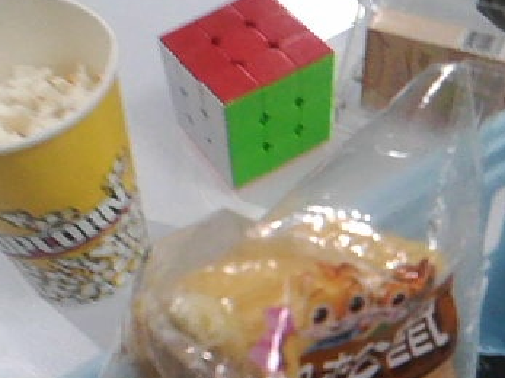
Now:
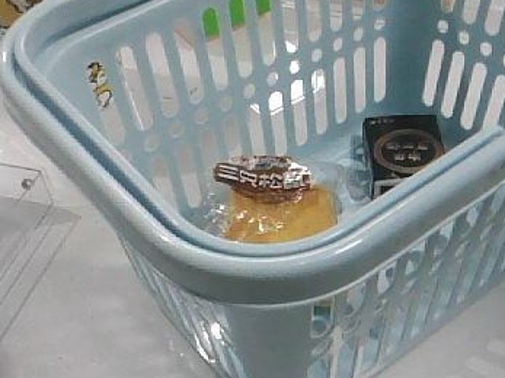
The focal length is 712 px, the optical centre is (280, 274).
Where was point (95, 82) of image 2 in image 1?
out of view
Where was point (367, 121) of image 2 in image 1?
hidden
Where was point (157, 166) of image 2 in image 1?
out of view
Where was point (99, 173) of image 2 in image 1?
out of view
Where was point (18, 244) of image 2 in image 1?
out of view
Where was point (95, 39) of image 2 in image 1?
out of view
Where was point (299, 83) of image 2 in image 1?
hidden
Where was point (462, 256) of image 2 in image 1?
out of view
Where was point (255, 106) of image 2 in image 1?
out of view
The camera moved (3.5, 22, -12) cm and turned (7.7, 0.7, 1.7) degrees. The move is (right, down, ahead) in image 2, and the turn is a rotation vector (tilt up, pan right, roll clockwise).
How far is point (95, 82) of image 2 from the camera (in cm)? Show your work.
Match in image 1: out of view, so can't triangulate
Depth by eye ≈ 39.2 cm
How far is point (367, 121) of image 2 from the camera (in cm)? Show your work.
Match in image 1: hidden, so can't triangulate
Depth by eye ≈ 53.0 cm
